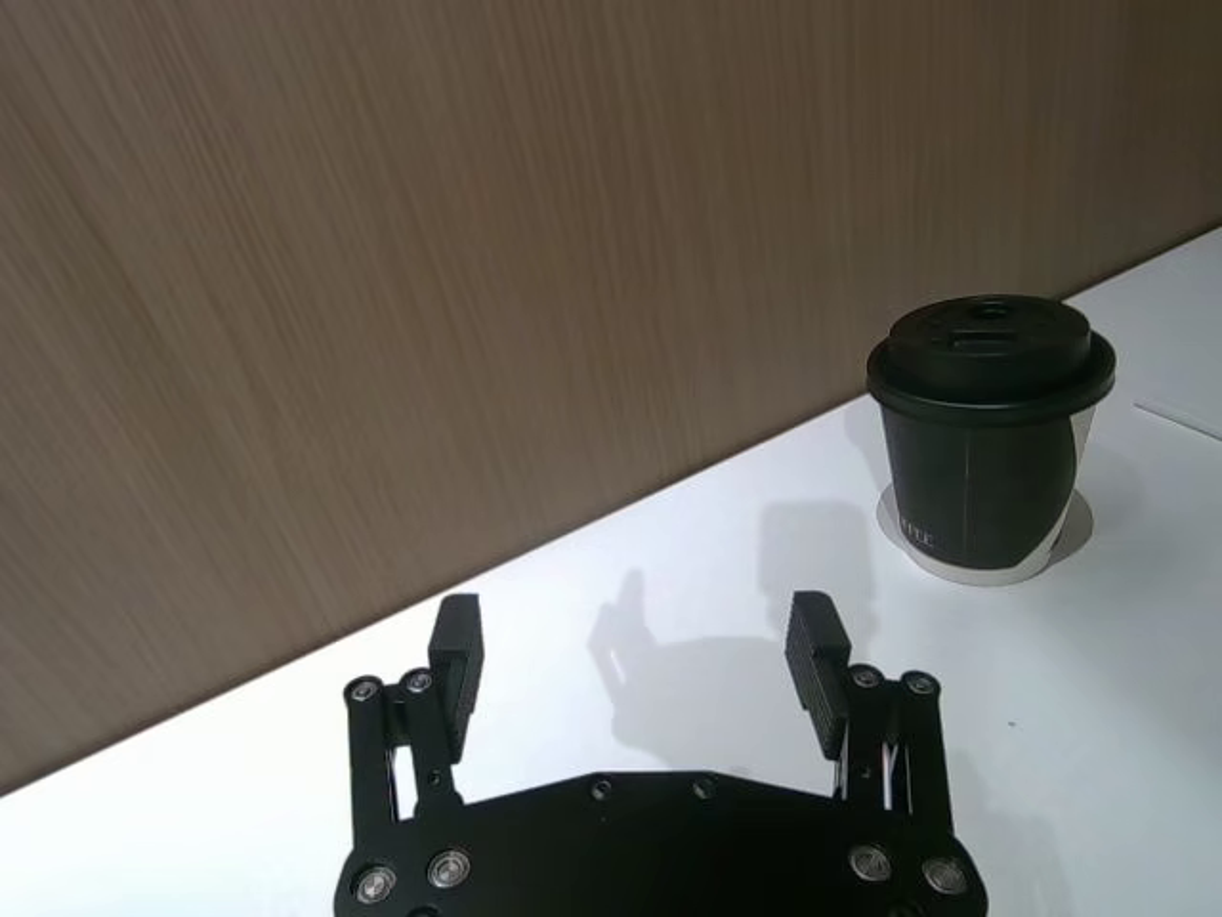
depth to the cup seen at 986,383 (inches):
10.7
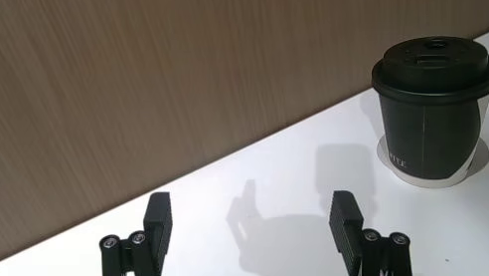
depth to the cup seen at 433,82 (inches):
10.7
